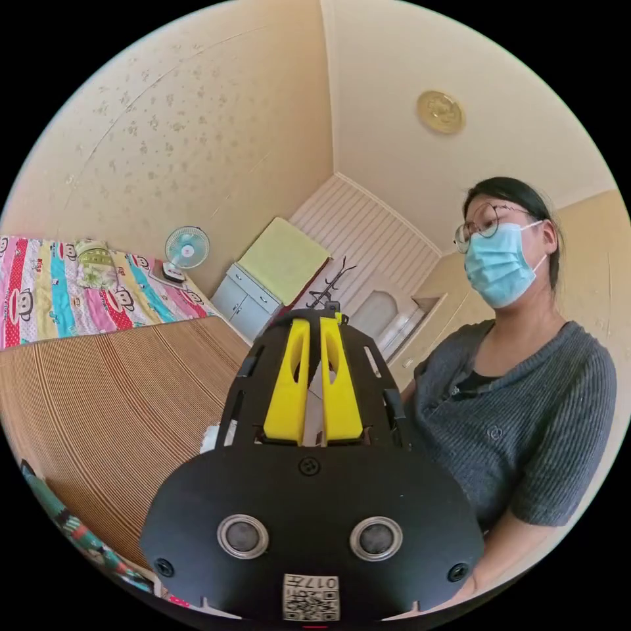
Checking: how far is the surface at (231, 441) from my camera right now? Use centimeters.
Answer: 5.7
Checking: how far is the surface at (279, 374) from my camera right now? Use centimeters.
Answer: 8.1
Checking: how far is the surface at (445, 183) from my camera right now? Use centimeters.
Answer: 123.8
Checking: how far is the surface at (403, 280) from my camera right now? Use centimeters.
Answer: 220.6
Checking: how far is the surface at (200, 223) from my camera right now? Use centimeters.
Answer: 120.9
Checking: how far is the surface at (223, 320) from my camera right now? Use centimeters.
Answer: 121.1
